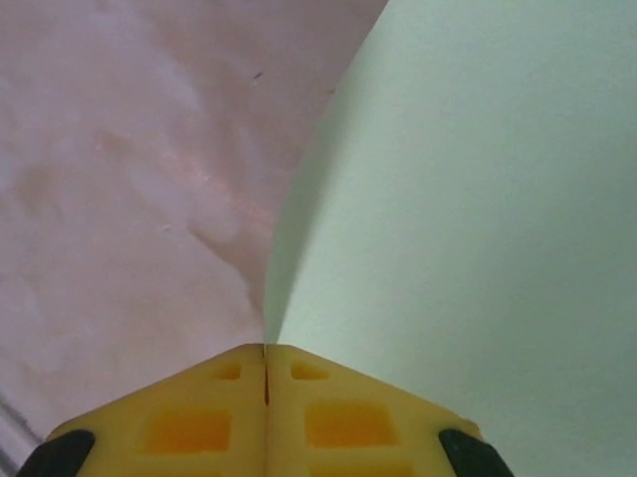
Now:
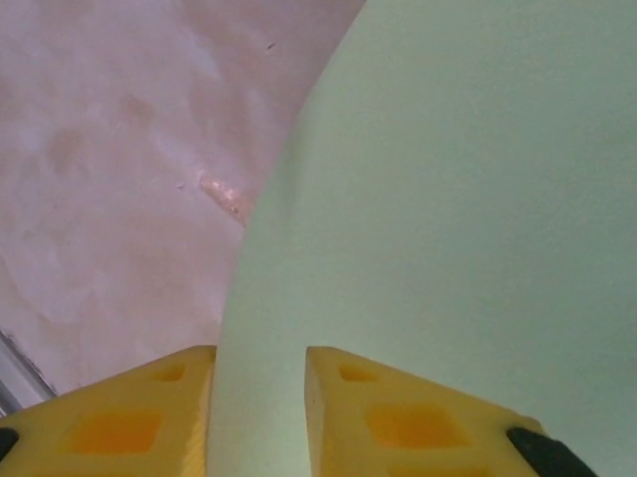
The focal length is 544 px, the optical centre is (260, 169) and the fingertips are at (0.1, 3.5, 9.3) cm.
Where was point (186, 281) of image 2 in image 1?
[178, 326]
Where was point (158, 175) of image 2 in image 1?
[141, 216]
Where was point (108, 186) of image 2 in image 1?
[85, 227]
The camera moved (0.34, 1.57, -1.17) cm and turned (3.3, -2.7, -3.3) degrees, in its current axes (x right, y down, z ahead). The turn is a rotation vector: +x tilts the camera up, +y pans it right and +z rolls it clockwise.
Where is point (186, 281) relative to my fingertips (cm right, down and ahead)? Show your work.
In image 1: (178, 326)
Lens distortion: small
With the camera's turn undone = (178, 326) rotated by (-3.3, 2.7, 3.3) degrees = (193, 355)
Parallax in y = 355 − 281 = 74 px
Pixels from centre = 355 − 169 = 186 px
Depth = (focal length × move down − pixels from centre × move ahead) / parallax = (544 × 1.57 − 186 × (-1.17)) / 74 = (854.08 − (-217.62)) / 74 = 1071.7 / 74 = 14.5 cm
Right of the camera = (x − centre x) × depth / focal length = (186 − 260) × 14.5 / 544 = -2.0 cm
Down from the camera = (y − centre y) × depth / focal length = (281 − 169) × 14.5 / 544 = 3.0 cm
Offset = (right, down, depth) − fingertips = (-2.0, 3.0, 14.5) − (0.1, 3.5, 9.3) = (-2.1, -0.5, 5.2) cm
Between the fingers? no
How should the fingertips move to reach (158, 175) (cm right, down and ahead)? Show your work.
In image 1: (141, 216)
Lens distortion: small
With the camera's turn undone = (141, 216) rotated by (-3.3, 2.7, 3.3) degrees = (164, 241)
Parallax in y = 241 − 175 = 66 px
Pixels from centre = 241 − 169 = 72 px
Depth = (focal length × move down − pixels from centre × move ahead) / parallax = (544 × 1.57 − 72 × (-1.17)) / 66 = (854.08 − (-84.24)) / 66 = 938.32 / 66 = 14.2 cm
Right of the camera = (x − centre x) × depth / focal length = (158 − 260) × 14.2 / 544 = -2.7 cm
Down from the camera = (y − centre y) × depth / focal length = (175 − 169) × 14.2 / 544 = 0.2 cm
Offset = (right, down, depth) − fingertips = (-2.7, 0.2, 14.2) − (0.1, 3.5, 9.3) = (-2.8, -3.3, 4.9) cm
Between the fingers? no
